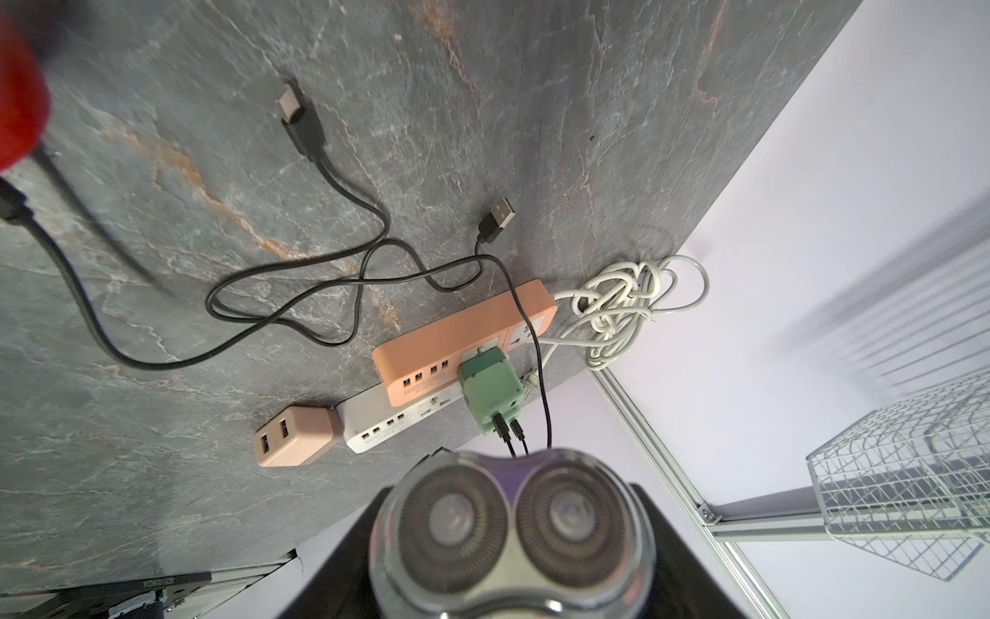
Prompt: Width across the green adapter located at [486, 375], please. In centimetres, please. Reply in plain English.
Response: roughly 4.6 centimeters

Prompt: Estimate the camera's range to the green adapter located at [486, 375]. In centimetres, please. Reply in plain English.
Response: Roughly 28.8 centimeters from the viewpoint.

